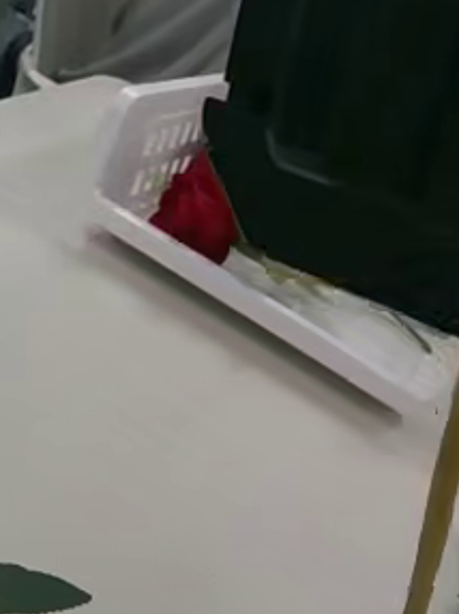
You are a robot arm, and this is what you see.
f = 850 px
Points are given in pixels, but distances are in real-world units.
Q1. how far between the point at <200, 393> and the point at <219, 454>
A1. Roughly 2.5 in.

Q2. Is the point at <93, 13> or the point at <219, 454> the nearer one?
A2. The point at <219, 454>.

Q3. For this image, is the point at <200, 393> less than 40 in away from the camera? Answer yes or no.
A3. Yes.

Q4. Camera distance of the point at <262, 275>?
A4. Roughly 31.5 in.

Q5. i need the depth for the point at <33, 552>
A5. Roughly 16.7 in.

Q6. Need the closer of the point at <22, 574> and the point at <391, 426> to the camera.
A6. The point at <22, 574>.

